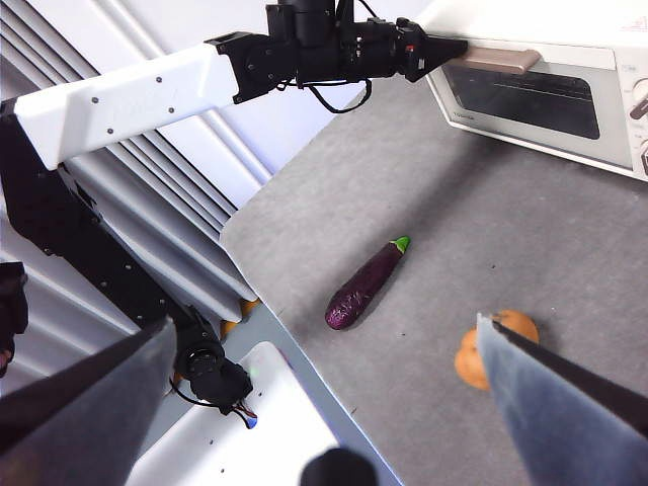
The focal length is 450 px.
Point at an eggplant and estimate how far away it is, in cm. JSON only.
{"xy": [365, 285], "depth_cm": 62.2}
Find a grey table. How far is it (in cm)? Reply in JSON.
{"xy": [426, 192], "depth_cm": 70.6}
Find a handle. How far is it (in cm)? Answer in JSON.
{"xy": [498, 61], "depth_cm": 49.4}
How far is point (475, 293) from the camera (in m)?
0.56
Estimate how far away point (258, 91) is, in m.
0.46
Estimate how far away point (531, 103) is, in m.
0.55
